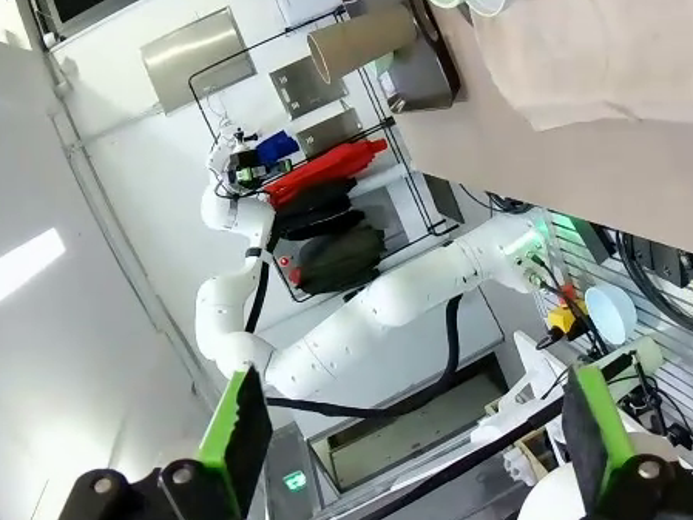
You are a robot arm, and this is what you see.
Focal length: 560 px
Query: Distance of the point at (312, 434) relative to the point at (141, 30)?
A: 20 feet B: 13 feet
Result: B
Query: Would you say the point at (331, 111) sits under 11 feet away from the camera?
A: Yes B: No
Result: B
Query: how far between the point at (476, 263) and the point at (258, 227)
A: 2 feet B: 3 feet
Result: A
